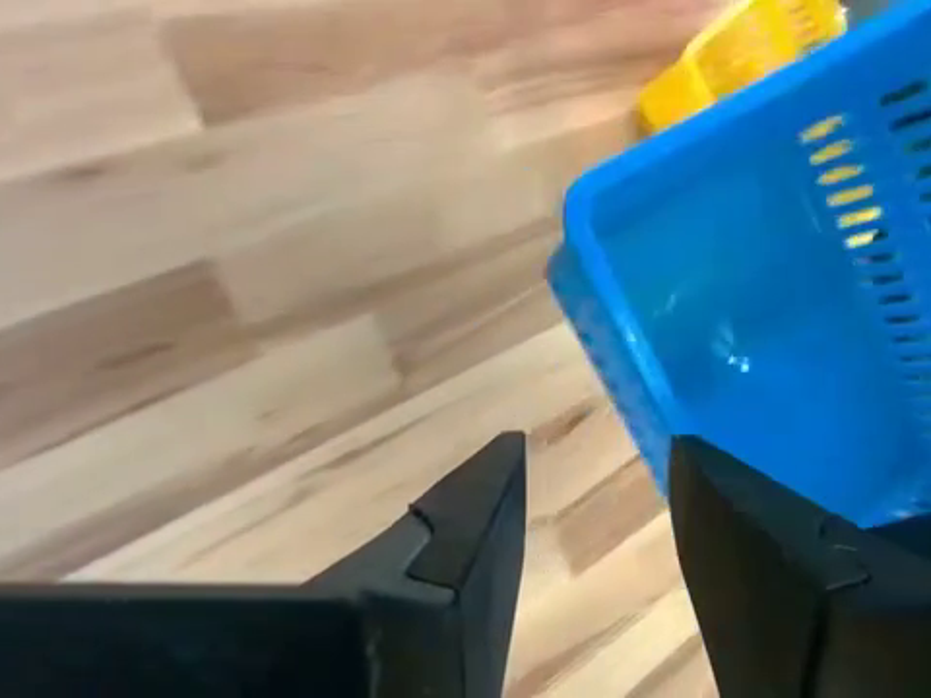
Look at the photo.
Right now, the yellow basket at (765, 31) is 34cm from the gripper tips.
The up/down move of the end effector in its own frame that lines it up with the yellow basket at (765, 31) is 11cm up.
